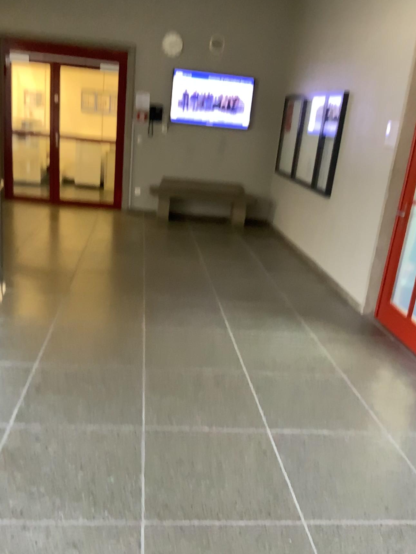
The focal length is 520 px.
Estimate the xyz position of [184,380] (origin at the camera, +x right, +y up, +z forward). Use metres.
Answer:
(-0.15, -0.64, 3.19)

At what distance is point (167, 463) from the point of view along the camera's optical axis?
8.02 ft

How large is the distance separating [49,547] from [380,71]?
451cm

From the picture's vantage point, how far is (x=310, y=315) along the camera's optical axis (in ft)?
14.6

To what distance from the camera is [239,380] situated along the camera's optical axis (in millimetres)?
3261

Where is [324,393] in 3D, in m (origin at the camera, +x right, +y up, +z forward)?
(0.72, -0.72, 3.23)

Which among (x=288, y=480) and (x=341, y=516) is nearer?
(x=341, y=516)

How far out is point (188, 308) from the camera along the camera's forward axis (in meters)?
4.32

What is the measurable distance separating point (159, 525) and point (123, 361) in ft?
4.53

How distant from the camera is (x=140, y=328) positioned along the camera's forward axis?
12.7 ft

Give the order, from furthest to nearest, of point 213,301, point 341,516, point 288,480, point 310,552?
point 213,301, point 288,480, point 341,516, point 310,552

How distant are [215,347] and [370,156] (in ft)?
8.00

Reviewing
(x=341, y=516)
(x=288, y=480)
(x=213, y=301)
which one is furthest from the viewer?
(x=213, y=301)

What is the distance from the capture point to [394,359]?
3.81 m

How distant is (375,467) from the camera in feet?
8.42

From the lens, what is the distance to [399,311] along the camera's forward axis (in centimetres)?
435

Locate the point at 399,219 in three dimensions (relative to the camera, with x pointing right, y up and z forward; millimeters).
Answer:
(1649, 497, 4493)

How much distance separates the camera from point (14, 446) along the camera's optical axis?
2.44m

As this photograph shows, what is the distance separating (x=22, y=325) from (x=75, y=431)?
53.0 inches

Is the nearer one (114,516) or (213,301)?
(114,516)

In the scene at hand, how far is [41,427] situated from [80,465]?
37 centimetres

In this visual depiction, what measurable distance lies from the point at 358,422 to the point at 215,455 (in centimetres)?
92
